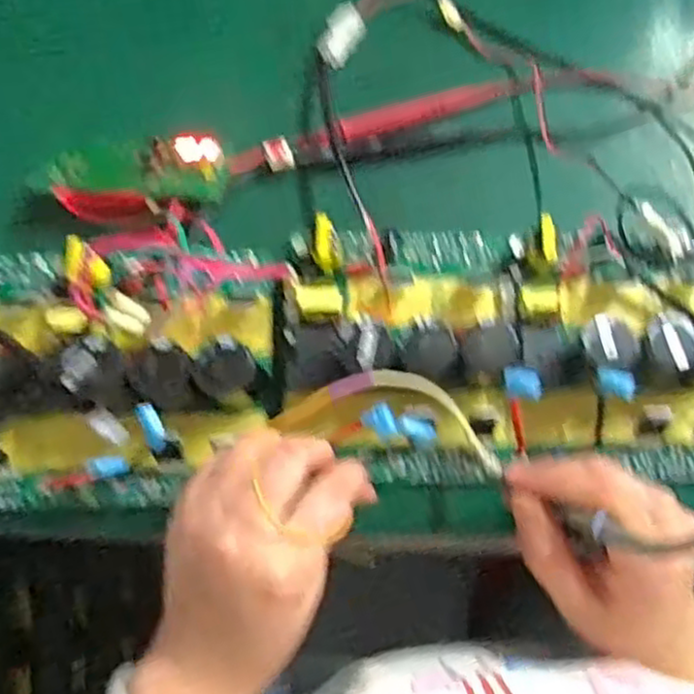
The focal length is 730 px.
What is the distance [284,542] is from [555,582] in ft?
0.413

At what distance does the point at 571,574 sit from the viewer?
0.333m

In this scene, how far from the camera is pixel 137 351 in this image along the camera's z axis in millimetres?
367

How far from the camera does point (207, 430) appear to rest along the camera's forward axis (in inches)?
15.70

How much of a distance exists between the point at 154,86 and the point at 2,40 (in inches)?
4.28

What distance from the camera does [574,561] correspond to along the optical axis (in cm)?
33.3

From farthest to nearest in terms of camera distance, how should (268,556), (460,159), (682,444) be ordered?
(460,159)
(682,444)
(268,556)

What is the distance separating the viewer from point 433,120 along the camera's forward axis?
0.429m

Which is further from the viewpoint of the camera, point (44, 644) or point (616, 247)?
point (44, 644)

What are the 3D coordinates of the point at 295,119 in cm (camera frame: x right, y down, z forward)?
(-3.1, -14.1, 44.2)

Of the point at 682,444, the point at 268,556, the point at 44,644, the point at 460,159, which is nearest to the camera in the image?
the point at 268,556

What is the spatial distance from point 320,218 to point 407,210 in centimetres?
6.4

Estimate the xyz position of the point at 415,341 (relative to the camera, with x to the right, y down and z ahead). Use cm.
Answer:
(3.5, -0.4, 36.3)

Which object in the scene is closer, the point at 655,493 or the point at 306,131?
the point at 655,493

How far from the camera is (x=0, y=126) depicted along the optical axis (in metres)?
0.458

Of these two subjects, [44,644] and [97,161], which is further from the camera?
[44,644]

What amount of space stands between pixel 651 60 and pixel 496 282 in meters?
0.184

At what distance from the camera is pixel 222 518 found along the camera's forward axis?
1.071 feet

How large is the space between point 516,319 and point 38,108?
0.322 meters

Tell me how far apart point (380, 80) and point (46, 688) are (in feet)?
2.002

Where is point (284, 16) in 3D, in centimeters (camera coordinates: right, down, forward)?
(-3.9, -21.1, 45.2)

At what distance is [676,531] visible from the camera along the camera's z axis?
12.64 inches

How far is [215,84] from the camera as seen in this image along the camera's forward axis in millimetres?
455
